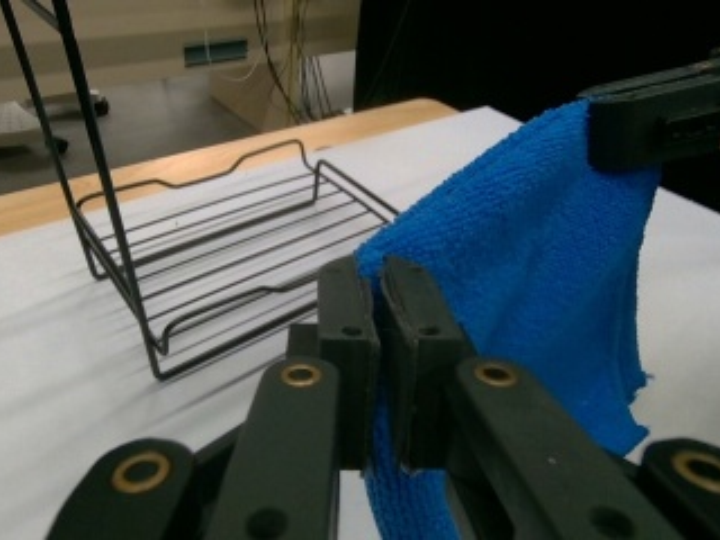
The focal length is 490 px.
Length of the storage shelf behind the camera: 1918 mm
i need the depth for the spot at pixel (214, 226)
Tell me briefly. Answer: About 40.1 cm.
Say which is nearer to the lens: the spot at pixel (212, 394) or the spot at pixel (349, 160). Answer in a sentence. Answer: The spot at pixel (212, 394) sits closer.
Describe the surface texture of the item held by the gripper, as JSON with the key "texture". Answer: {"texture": "fuzzy, looped terry-like fabric"}
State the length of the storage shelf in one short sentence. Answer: The storage shelf is 1918 mm long.
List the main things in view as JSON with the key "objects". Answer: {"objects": ["blue cloth", "black wire rack", "black gripper fingers", "second black gripper", "white-covered table", "cables"]}
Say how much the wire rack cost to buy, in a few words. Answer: Can't tell from the photo.
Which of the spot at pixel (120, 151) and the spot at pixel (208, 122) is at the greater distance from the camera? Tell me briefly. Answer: The spot at pixel (208, 122), I'd say.
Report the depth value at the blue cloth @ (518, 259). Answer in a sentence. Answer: I'd say 15.9 cm.
